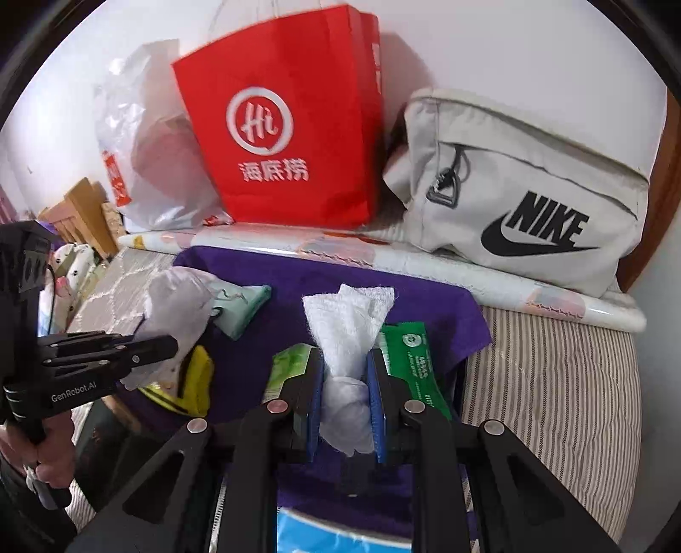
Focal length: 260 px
Tell me how far into the scene pixel (264, 248) sits, measured from the camera. I need it in centimeters.

27.8

Give me the range from the camera to pixel (222, 412). I need it in centimeters.

19.8

What depth does the camera see pixel (430, 213) at in centimeters?

24.7

Depth estimate for pixel (438, 339), please. I need it in centimeters.

21.3

how far away is pixel (230, 124) from the camera in this shot
I need it in centimeters.

24.0

Quick one: pixel (193, 177) or pixel (544, 379), which is farther out from the camera?

pixel (193, 177)

Compute the norm of the vector from pixel (230, 124) to pixel (544, 379). I need it in centimeters.

43.6

